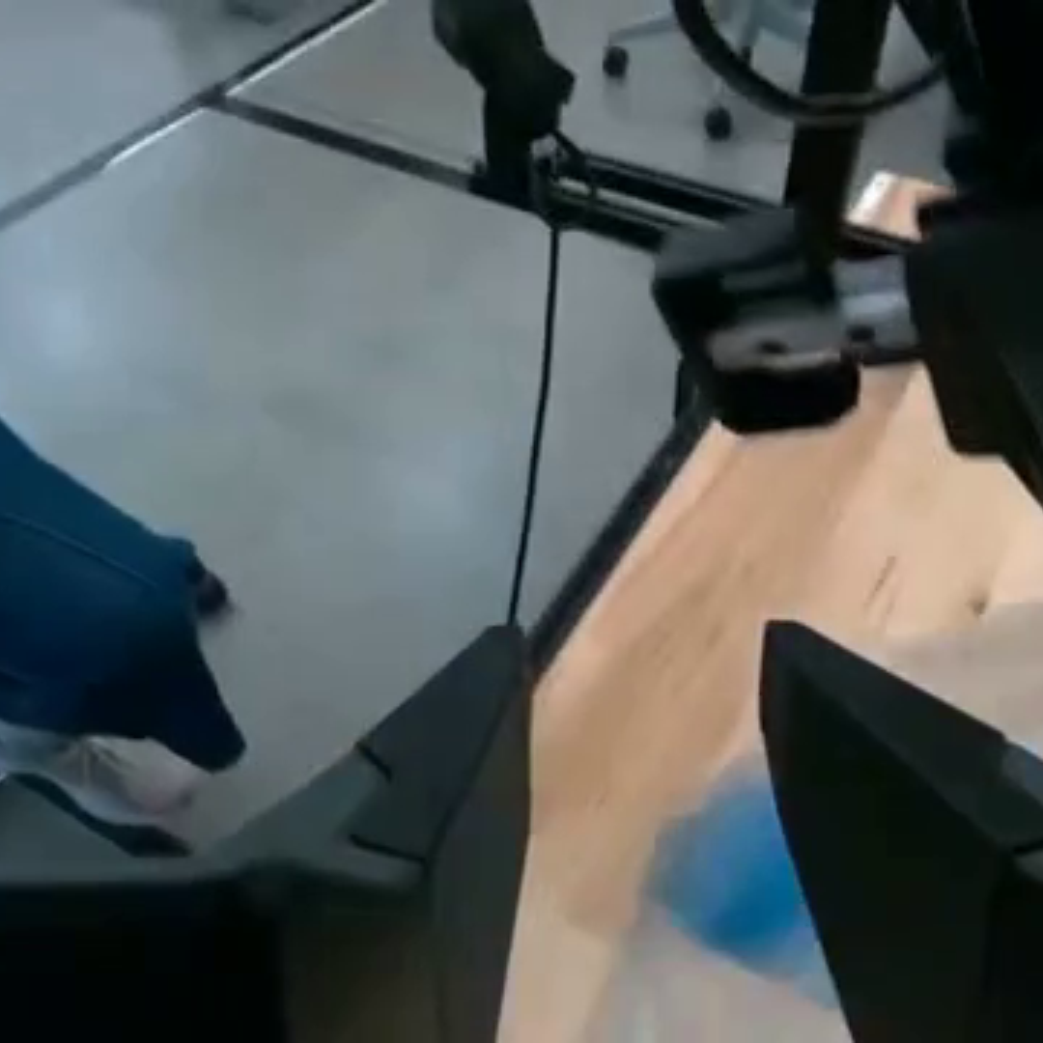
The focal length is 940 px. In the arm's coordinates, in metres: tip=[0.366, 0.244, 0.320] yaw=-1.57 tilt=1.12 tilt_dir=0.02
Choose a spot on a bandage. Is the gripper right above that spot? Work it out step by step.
Bandage: at (737, 864)
Spot straight below the gripper: below the image
Gap right in the image: about 0.056 m
Gap up in the image: about 0.114 m
Image right, in the arm's axes = (cos(yaw), sin(yaw)) = (cos(-1.57), sin(-1.57)) = (0.001, -1.000)
Image up, in the arm's axes = (-sin(yaw), cos(yaw)) = (1.000, 0.001)
Move = gap right * image right + gap up * image up = 0.056 * (0.001, -1.000) + 0.114 * (1.000, 0.001) = (0.114, -0.056) m
New position = tip + move = (0.366, 0.244) + (0.114, -0.056) = (0.480, 0.188) m
Length of the move = sqrt(0.114^2 + (-0.056)^2) = 0.127 m
Lined up (within 0.02 m)? 0.127 >= 0.02, so no
